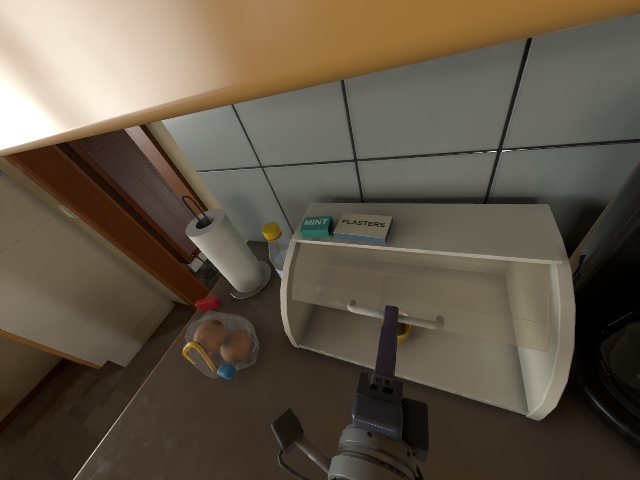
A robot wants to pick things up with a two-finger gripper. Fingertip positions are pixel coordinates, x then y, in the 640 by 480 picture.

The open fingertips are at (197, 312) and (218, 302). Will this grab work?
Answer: No

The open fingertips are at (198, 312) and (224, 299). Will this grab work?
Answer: Yes

